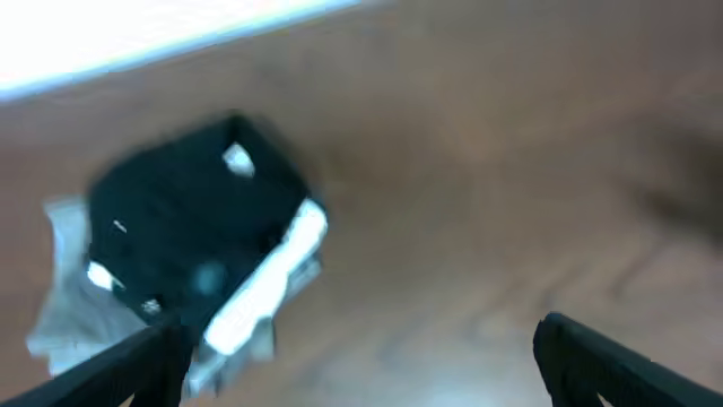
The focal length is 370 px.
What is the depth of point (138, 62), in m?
0.63
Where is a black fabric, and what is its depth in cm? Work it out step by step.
Pixel: (184, 215)
Opposite edges: (131, 157), (249, 274)
Apparent span = sqrt((249 - 131)^2 + (274 - 157)^2) = 166 px
Actual span: about 18.7 cm
Depth = focal length * actual span / apparent span = 370 * 18.7 / 166 = 41.7 cm
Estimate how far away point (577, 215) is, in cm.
48.8
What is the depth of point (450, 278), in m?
0.47
